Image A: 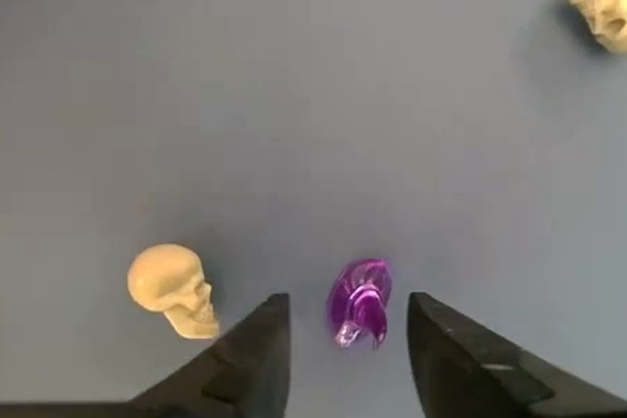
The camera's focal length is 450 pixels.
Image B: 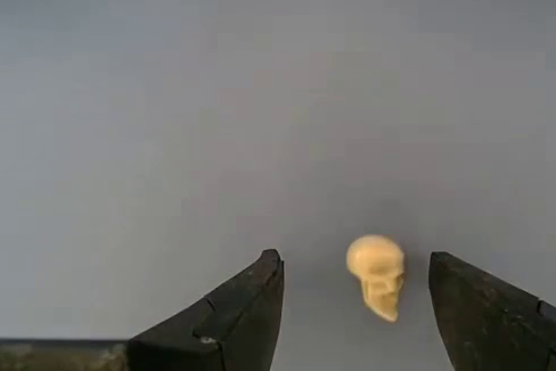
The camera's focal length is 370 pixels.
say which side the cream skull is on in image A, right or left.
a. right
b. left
b.
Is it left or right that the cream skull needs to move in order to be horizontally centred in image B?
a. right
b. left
b.
